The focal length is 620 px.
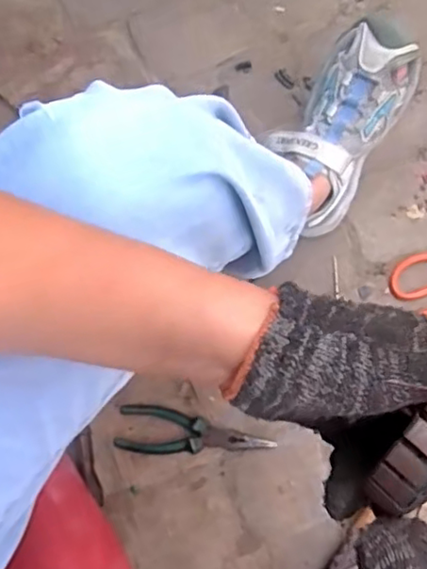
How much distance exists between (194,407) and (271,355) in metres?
0.543

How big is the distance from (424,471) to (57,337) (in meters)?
0.160

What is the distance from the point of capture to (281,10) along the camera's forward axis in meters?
0.876

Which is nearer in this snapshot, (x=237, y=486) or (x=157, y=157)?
(x=157, y=157)

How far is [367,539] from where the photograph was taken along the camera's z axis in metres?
0.221

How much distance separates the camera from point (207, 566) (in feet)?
2.317

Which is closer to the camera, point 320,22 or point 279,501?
point 279,501

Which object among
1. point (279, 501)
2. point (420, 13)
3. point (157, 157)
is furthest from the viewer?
point (420, 13)

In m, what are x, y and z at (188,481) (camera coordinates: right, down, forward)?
(-0.030, 0.238, 0.738)

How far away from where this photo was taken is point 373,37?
64.5 centimetres

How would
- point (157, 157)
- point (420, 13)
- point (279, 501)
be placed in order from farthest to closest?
point (420, 13) → point (279, 501) → point (157, 157)

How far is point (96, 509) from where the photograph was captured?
0.651m

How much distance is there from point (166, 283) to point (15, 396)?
16.4 cm

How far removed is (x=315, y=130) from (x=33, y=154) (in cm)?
42.7

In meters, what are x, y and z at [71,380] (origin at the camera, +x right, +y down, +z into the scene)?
(-0.086, 0.059, 0.384)

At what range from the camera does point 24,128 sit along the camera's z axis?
328 mm

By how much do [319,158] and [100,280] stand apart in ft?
1.522

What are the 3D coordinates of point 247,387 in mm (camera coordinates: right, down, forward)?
(14, 42, 247)

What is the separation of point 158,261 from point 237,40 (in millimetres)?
692

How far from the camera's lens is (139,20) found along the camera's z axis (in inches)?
35.18

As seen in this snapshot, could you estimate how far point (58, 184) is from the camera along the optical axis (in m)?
0.317

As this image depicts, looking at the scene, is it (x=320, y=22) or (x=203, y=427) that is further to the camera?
(x=320, y=22)

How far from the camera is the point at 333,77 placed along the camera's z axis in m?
0.681
